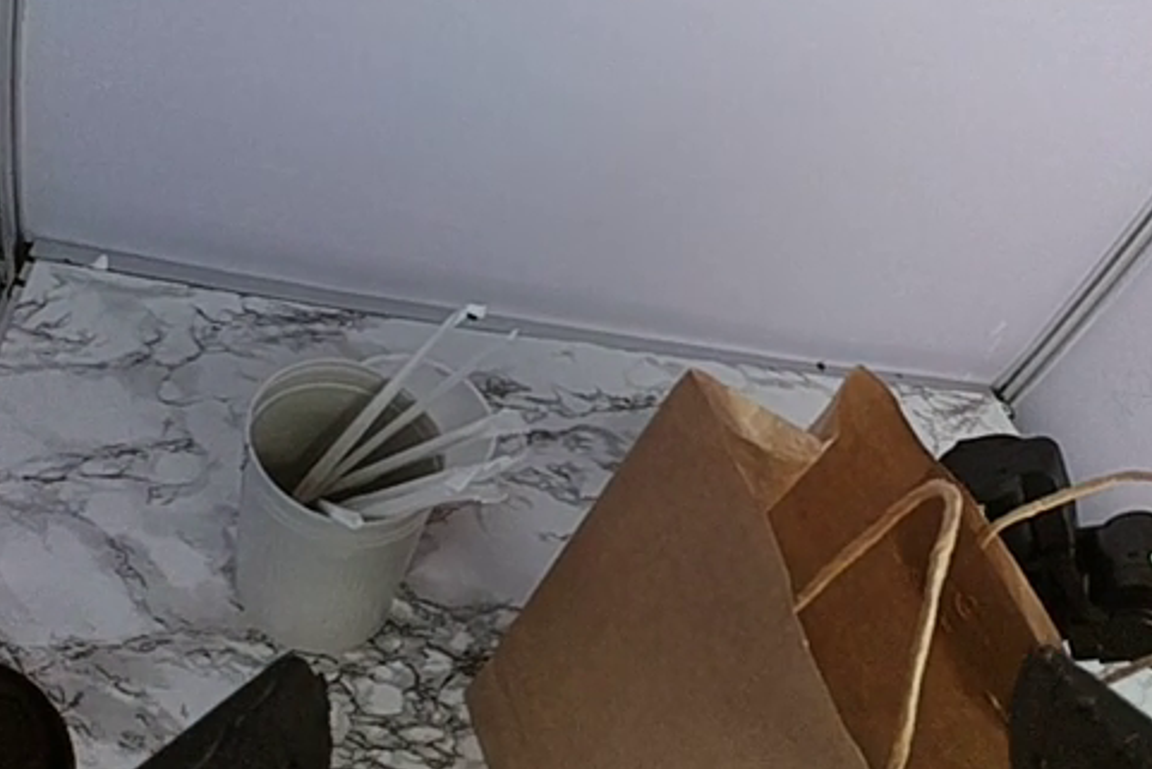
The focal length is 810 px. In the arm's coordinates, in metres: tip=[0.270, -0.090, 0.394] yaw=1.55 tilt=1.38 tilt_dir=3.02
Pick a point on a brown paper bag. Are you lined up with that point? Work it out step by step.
Brown paper bag: at (657, 703)
Going straight down, the gripper lands: below the picture
Offset right in the picture ~ 0.077 m
Offset up in the picture ~ 0.083 m
Picture right, in the arm's axes = (cos(yaw), sin(yaw)) = (cos(1.55), sin(1.55)) = (0.021, 1.000)
Picture up, in the arm's axes = (-sin(yaw), cos(yaw)) = (-1.000, 0.021)
Move = offset right * picture right + offset up * picture up = 0.077 * (0.021, 1.000) + 0.083 * (-1.000, 0.021) = (-0.081, 0.079) m
Goal = tip + move = (0.270, -0.090) + (-0.081, 0.079) = (0.189, -0.011) m
Distance to move = sqrt((-0.081)**2 + 0.079**2) = 0.113 m
Lined up (within 0.02 m)? 0.113 >= 0.02, so no
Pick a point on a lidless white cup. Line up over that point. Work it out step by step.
Lidless white cup: at (317, 580)
Going straight down, the gripper lands: below the picture
Offset right in the picture ~ -0.057 m
Offset up in the picture ~ 0.166 m
Picture right, in the arm's axes = (cos(yaw), sin(yaw)) = (cos(1.55), sin(1.55)) = (0.021, 1.000)
Picture up, in the arm's axes = (-sin(yaw), cos(yaw)) = (-1.000, 0.021)
Move = offset right * picture right + offset up * picture up = -0.057 * (0.021, 1.000) + 0.166 * (-1.000, 0.021) = (-0.167, -0.054) m
Goal = tip + move = (0.270, -0.090) + (-0.167, -0.054) = (0.103, -0.144) m
Distance to move = sqrt((-0.167)**2 + (-0.054)**2) = 0.176 m
Lined up already (within 0.02 m)? 0.176 >= 0.02, so no
